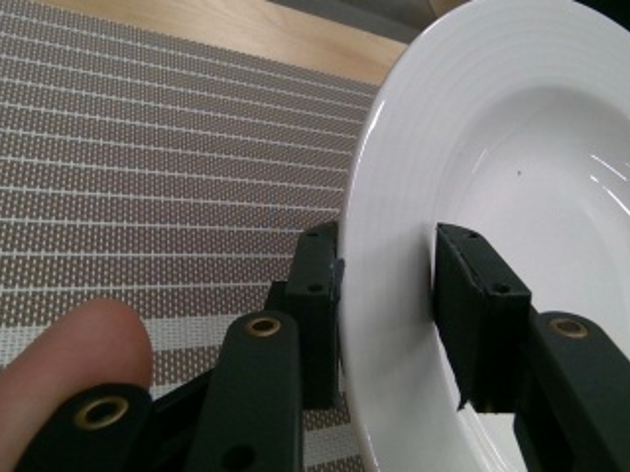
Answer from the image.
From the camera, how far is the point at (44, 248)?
0.152 meters
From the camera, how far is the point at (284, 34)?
0.267 meters
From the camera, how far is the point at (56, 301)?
0.145 meters
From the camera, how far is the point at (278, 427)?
0.052 meters
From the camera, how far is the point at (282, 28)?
0.269 meters
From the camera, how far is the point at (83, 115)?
0.183 meters
